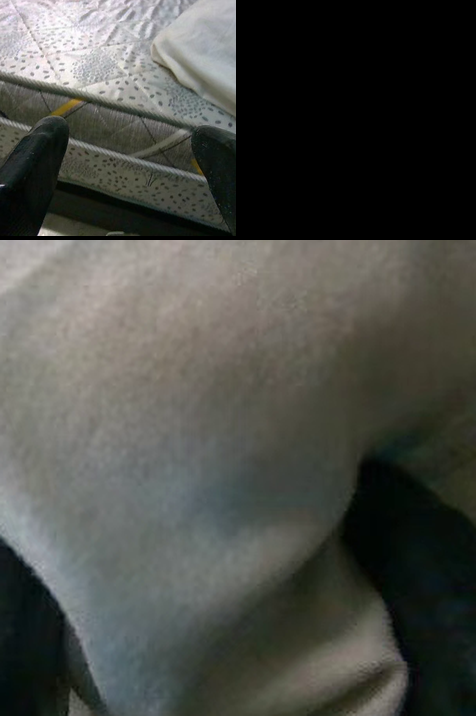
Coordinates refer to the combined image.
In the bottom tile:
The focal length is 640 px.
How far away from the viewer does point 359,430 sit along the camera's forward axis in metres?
0.067

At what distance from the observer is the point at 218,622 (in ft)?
0.200

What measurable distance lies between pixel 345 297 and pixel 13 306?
0.029m

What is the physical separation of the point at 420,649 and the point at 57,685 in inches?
1.45

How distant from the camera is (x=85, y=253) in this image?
5.3 cm

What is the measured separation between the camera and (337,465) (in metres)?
0.065

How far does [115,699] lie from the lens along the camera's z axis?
0.212 ft

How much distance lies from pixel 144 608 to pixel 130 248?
1.27 inches

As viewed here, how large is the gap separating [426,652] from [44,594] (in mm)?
38

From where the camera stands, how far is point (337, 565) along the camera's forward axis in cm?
7.2

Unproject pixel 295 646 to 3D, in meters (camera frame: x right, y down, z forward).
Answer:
(0.006, 0.017, 0.067)

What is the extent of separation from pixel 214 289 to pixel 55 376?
16mm

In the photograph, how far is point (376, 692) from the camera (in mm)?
67

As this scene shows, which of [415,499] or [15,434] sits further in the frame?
[415,499]

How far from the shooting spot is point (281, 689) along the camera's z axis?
66mm

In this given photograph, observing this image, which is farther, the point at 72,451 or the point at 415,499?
the point at 415,499

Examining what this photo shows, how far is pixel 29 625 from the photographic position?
0.193 feet

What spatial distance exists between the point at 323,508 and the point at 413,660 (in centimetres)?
1.8

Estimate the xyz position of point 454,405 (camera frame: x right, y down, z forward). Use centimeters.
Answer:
(2.4, -0.8, 7.5)

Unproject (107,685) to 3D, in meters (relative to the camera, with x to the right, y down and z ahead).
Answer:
(-0.013, 0.021, 0.063)
